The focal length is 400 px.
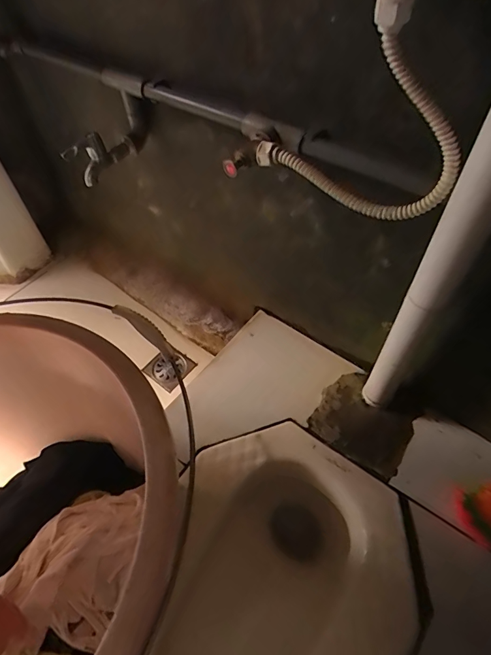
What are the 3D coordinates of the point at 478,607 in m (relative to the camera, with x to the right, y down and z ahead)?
(0.290, 0.348, 0.517)

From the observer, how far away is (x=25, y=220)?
0.959 meters

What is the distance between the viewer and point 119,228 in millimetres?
959

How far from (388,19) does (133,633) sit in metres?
0.463

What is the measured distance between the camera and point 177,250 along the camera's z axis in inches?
34.69

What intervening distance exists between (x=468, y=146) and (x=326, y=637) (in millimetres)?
591

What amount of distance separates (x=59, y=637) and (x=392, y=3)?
2.258ft

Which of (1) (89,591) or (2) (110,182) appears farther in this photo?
(2) (110,182)

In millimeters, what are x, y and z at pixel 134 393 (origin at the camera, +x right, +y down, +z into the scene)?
(-91, 54, 327)

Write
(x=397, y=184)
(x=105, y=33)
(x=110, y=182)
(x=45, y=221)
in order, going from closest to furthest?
(x=397, y=184) < (x=105, y=33) < (x=110, y=182) < (x=45, y=221)

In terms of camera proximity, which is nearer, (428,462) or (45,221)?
(428,462)

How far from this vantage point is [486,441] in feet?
2.158

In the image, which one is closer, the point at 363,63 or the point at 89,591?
the point at 363,63

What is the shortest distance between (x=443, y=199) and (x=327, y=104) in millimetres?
175

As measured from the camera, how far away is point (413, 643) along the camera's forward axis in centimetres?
51.4

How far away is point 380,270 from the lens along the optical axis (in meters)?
0.560

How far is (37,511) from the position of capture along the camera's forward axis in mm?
512

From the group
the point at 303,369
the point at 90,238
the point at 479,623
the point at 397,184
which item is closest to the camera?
the point at 397,184

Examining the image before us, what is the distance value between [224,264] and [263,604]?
573 mm

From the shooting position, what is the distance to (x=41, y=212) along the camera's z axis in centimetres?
119.1

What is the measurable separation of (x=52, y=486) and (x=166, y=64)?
23.54 inches

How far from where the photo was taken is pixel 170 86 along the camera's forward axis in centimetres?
57.2

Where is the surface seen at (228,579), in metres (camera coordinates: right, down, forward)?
(-0.026, 0.366, 0.590)
